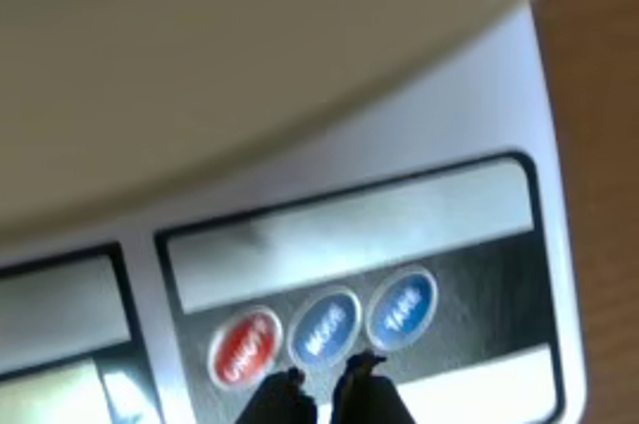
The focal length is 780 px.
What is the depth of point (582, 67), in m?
0.166
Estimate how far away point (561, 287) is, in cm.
14.5
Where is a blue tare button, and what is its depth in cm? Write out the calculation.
Pixel: (404, 306)
Edge pixels: (383, 348), (423, 269)
Size in pixels = √((423 - 383)² + (348 - 269)²) = 89 px
Real size ≈ 1.6 cm
Distance = focal length × real size / size in pixels = 780 × 1.6 / 89 = 14.0 cm
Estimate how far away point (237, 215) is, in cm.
13.2
